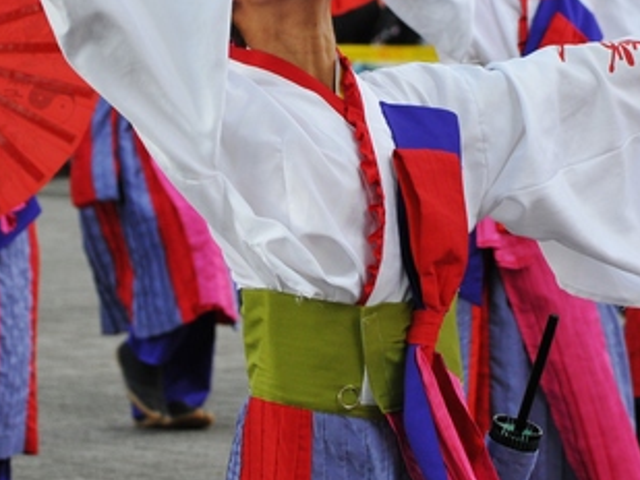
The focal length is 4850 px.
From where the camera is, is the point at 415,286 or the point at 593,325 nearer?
the point at 415,286

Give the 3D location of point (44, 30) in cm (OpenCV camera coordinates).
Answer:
(-45, -34, 785)

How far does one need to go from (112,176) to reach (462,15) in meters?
6.94

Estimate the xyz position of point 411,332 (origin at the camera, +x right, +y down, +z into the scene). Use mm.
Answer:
(115, 116, 6098)

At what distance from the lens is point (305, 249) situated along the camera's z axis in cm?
590

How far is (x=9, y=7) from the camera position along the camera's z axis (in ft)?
26.3

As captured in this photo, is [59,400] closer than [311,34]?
No

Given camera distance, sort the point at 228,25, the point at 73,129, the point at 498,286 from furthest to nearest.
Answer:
the point at 498,286, the point at 73,129, the point at 228,25

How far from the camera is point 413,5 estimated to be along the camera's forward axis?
926 cm

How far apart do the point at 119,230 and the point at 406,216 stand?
10.1 m

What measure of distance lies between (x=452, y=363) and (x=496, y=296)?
292cm

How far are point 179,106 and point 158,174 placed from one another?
10090 millimetres

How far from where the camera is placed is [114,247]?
16.2 metres

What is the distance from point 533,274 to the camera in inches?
366

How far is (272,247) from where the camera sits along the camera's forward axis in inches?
232

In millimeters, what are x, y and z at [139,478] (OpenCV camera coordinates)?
(-510, 677, 13722)

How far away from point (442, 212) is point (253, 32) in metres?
0.54

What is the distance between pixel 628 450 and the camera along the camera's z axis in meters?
9.24

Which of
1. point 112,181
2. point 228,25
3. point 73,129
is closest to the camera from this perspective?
point 228,25

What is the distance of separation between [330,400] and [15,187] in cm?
209

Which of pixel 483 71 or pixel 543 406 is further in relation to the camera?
pixel 543 406

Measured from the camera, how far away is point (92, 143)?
16.2 metres

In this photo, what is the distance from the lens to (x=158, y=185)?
15821mm
